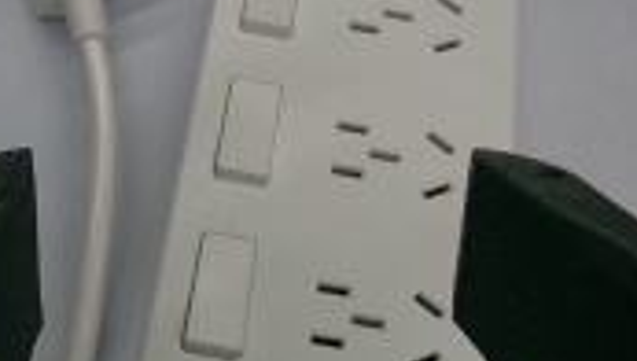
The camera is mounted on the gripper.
<question>What's the distance to pixel x=20, y=23 from the camera position? (in inches) Return JSON.</question>
<answer>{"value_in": 9.2}</answer>
<question>Nearer to camera: pixel x=543, y=75, or pixel x=495, y=123? Return JSON.</question>
<answer>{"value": "pixel x=495, y=123"}</answer>
<question>does the camera sit more than 17 in from pixel x=171, y=233
Return JSON.</question>
<answer>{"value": false}</answer>
<question>Taking pixel x=233, y=252 as the closer one, how much farther is pixel x=539, y=127? (in inches) Return JSON.</question>
<answer>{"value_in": 2.4}</answer>
<question>what is distance of pixel x=255, y=60 to the camera
(in inches) Return JSON.</question>
<answer>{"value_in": 8.5}</answer>
<question>How far is pixel x=255, y=60 from pixel x=233, y=252? (in inches) Return JSON.</question>
<answer>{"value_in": 2.2}</answer>
